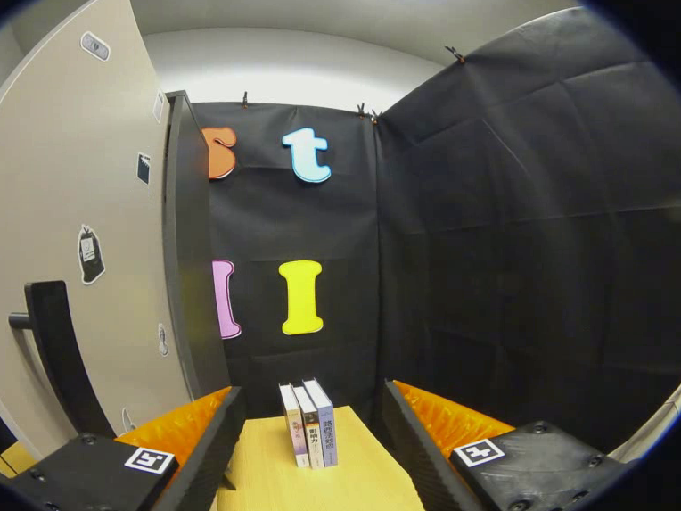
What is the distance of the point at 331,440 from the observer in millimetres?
492

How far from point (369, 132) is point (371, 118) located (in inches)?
3.57

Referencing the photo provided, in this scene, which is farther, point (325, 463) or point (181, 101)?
point (325, 463)

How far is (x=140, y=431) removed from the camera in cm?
7.0

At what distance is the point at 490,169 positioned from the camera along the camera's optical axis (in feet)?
2.005

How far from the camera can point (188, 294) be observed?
38.7 cm

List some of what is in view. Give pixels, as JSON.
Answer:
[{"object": "worktop", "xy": [305, 503]}, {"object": "open cabinet door", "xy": [64, 227]}]

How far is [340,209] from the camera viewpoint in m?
1.051

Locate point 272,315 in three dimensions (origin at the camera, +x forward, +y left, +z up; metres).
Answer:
(0.934, 0.230, -0.233)

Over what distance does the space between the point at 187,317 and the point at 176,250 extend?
0.380 ft

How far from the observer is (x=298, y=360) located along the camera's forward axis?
96.0cm

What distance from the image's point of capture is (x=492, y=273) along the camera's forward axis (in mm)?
624

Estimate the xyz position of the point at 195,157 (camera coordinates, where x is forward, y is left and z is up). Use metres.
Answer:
(0.472, 0.275, 0.220)

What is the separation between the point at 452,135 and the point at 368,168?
44.9cm

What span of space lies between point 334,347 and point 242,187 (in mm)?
732

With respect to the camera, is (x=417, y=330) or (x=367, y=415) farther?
(x=367, y=415)

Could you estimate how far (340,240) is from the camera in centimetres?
104.5

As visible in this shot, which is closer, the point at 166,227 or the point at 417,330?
the point at 166,227
